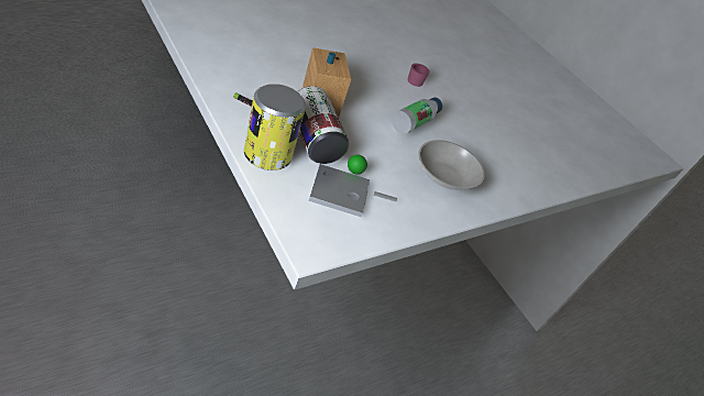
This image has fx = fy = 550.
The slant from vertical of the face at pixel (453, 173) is 89 degrees.
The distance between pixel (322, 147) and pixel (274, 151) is 3.2 inches.
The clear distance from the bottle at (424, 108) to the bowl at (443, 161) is 1.7 inches.
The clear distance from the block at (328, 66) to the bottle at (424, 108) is 3.7 inches.
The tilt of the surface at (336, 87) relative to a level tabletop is 90 degrees.
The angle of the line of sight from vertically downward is 48 degrees.
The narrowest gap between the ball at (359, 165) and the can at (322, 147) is 0.4 inches.
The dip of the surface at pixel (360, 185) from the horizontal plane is 0 degrees.
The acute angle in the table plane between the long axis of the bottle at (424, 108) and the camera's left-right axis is 47 degrees.
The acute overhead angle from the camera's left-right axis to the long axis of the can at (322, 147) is 71 degrees.
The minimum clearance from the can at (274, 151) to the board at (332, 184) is 1.7 inches.
